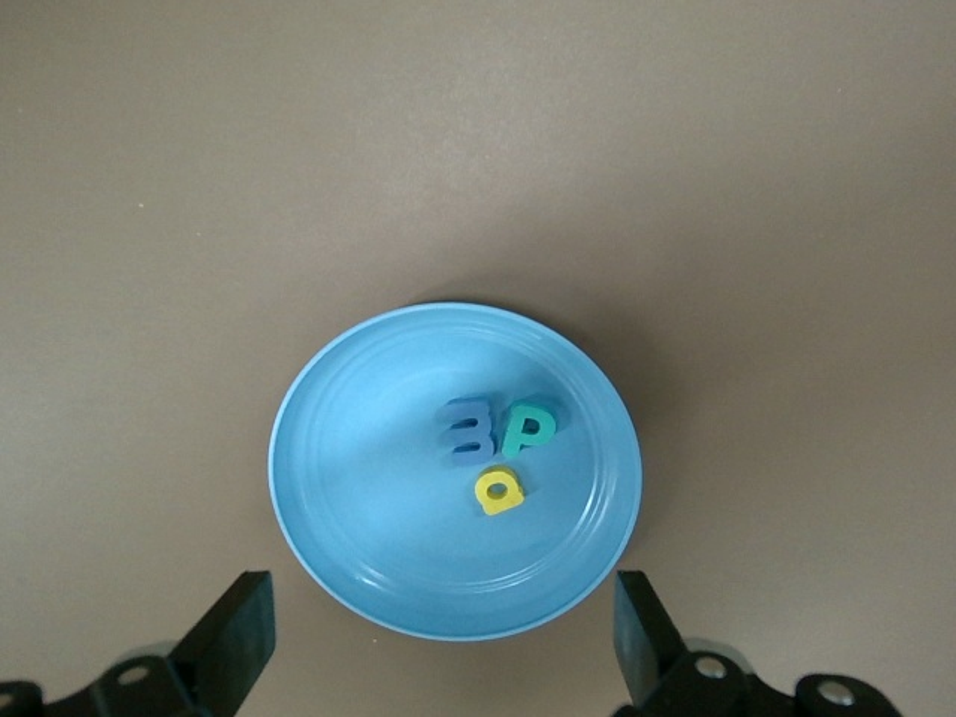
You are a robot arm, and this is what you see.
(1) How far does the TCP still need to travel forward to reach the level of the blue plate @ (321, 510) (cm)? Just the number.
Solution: 15.9
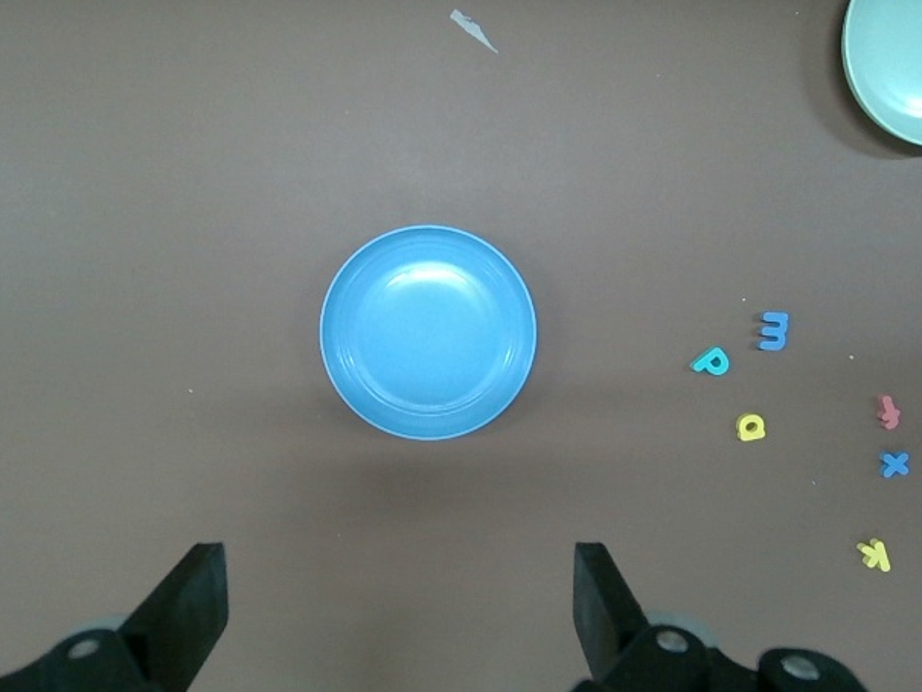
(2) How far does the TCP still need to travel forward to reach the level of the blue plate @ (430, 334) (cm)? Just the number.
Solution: 39.6
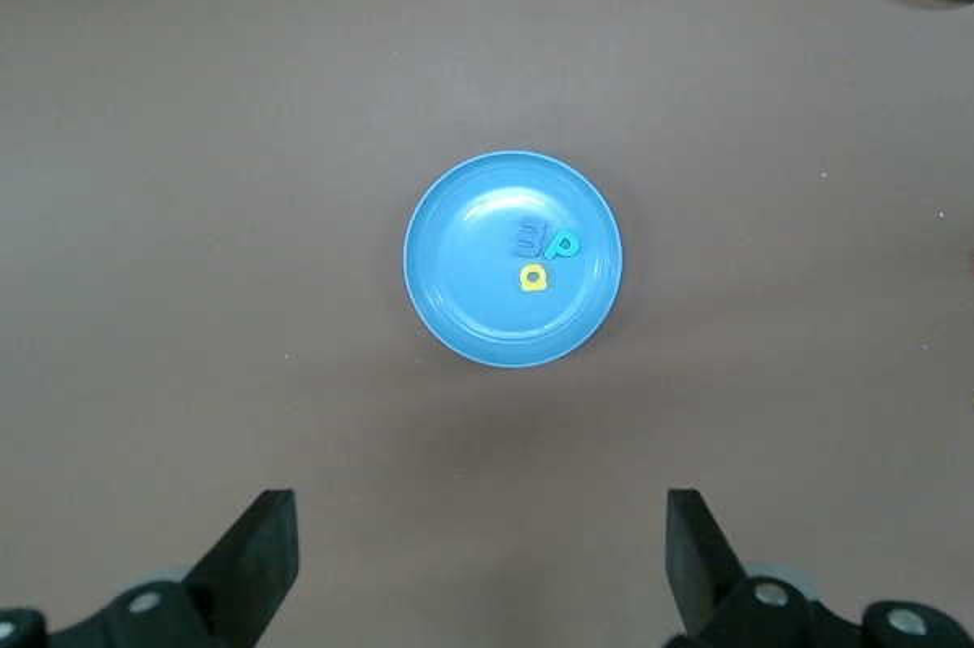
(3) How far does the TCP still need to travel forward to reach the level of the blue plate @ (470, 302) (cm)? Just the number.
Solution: 42.6
